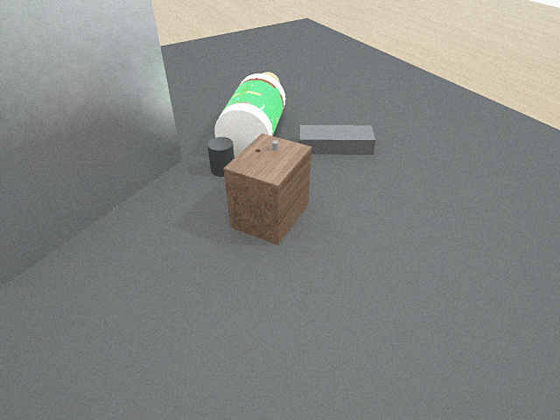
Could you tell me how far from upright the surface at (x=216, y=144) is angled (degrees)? 89
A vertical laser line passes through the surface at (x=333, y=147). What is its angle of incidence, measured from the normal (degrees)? 90
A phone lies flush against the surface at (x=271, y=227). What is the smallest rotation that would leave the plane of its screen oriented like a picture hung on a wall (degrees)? 0
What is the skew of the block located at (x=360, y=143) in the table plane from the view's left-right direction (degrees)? 1
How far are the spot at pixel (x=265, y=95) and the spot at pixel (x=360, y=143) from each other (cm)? 11.3
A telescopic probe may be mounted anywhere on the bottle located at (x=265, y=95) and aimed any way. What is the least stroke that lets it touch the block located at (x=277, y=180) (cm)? 4.8
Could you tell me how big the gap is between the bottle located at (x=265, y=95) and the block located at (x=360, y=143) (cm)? 2.4
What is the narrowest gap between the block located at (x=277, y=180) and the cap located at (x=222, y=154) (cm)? 4.3
